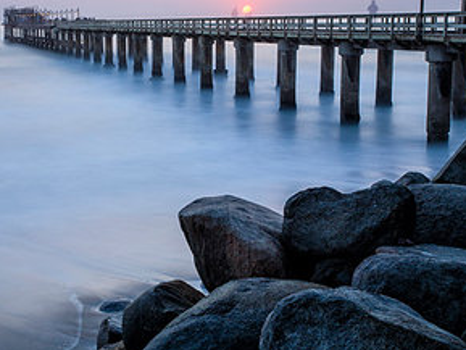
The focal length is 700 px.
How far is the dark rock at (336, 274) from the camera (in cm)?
550.4
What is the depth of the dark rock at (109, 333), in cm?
604.1
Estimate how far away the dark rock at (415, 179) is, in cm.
745.3
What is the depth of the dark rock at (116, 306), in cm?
753.9
